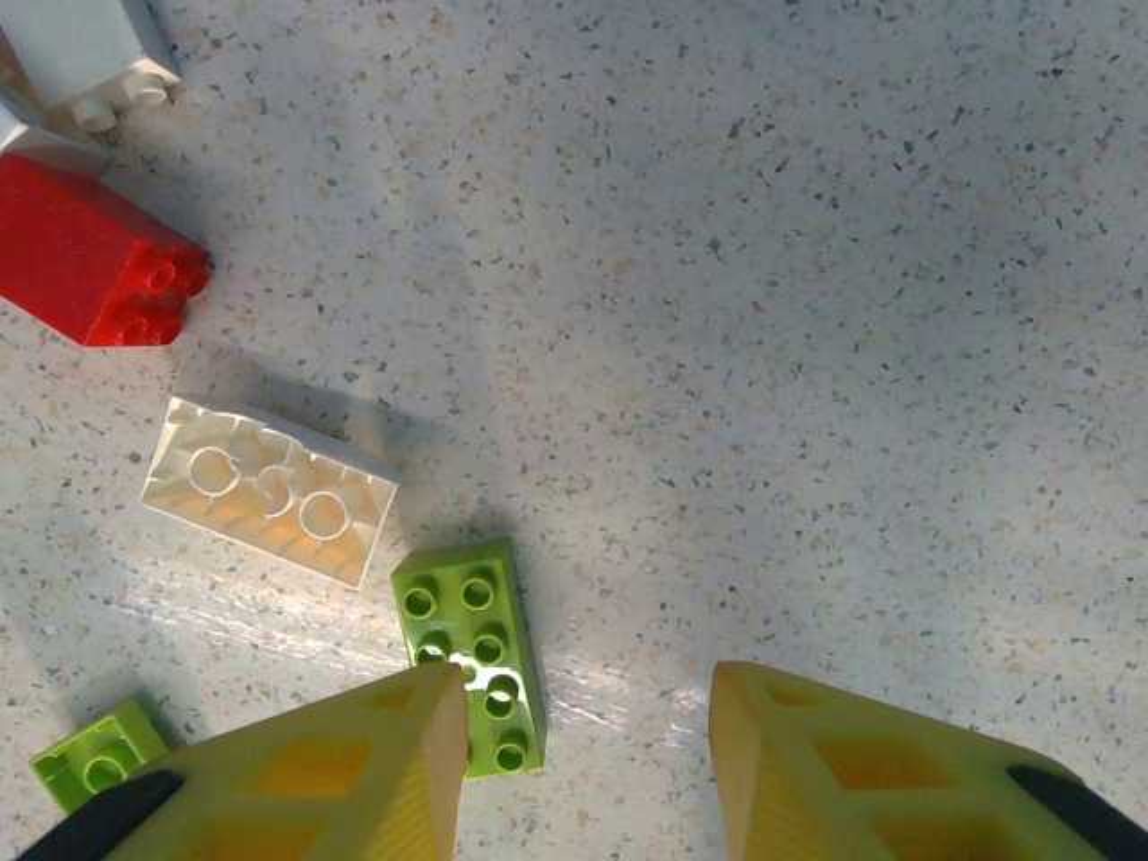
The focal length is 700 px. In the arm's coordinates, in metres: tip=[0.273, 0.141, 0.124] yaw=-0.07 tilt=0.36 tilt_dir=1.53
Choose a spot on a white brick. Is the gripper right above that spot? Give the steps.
White brick: pixel (81, 51)
Going straight down, the gripper lands at: (589, 517)
Offset right in the image ≈ -0.128 m
Offset up in the image ≈ 0.127 m
Image right, in the arm's axes = (cos(yaw), sin(yaw)) = (cos(-0.07), sin(-0.07)) = (0.998, -0.070)
Image up, in the arm's axes = (-sin(yaw), cos(yaw)) = (0.070, 0.998)
Move = offset right · image right + offset up · image up = -0.128 · (0.998, -0.070) + 0.127 · (0.070, 0.998) = (-0.119, 0.136) m
Target = tip + move = (0.273, 0.141) + (-0.119, 0.136) = (0.154, 0.277) m
Length of the move = √((-0.119)² + 0.136²) = 0.181 m
Lined up (within 0.02 m)? 0.181 ≥ 0.02, so no
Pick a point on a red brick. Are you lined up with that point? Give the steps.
Red brick: pixel (90, 252)
Going straight down, the gripper lands at: (589, 517)
Offset right in the image ≈ -0.121 m
Offset up in the image ≈ 0.075 m
Image right, in the arm's axes = (cos(yaw), sin(yaw)) = (cos(-0.07), sin(-0.07)) = (0.998, -0.070)
Image up, in the arm's axes = (-sin(yaw), cos(yaw)) = (0.070, 0.998)
Move = offset right · image right + offset up · image up = -0.121 · (0.998, -0.070) + 0.075 · (0.070, 0.998) = (-0.116, 0.083) m
Target = tip + move = (0.273, 0.141) + (-0.116, 0.083) = (0.157, 0.224) m
Length of the move = √((-0.116)² + 0.083²) = 0.143 m
Lined up (within 0.02 m)? 0.143 ≥ 0.02, so no
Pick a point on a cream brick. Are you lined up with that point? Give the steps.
Cream brick: pixel (269, 490)
Going straight down, the gripper lands at: (589, 517)
Offset right in the image ≈ -0.085 m
Offset up in the image ≈ 0.013 m
Image right, in the arm's axes = (cos(yaw), sin(yaw)) = (cos(-0.07), sin(-0.07)) = (0.998, -0.070)
Image up, in the arm's axes = (-sin(yaw), cos(yaw)) = (0.070, 0.998)
Move = offset right · image right + offset up · image up = -0.085 · (0.998, -0.070) + 0.013 · (0.070, 0.998) = (-0.084, 0.019) m
Target = tip + move = (0.273, 0.141) + (-0.084, 0.019) = (0.189, 0.160) m
Length of the move = √((-0.084)² + 0.019²) = 0.086 m
Lined up (within 0.02 m)? 0.086 ≥ 0.02, so no
